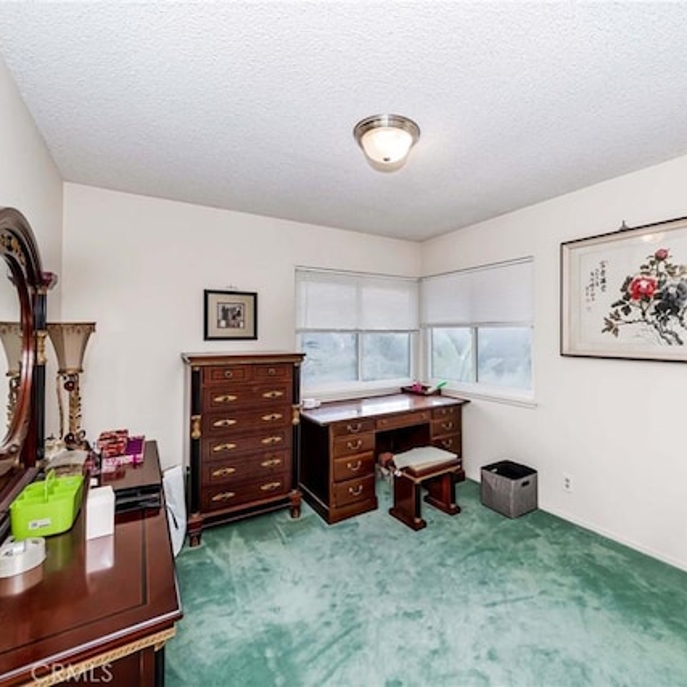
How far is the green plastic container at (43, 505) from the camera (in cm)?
130.8
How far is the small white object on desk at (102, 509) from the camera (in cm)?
133.1
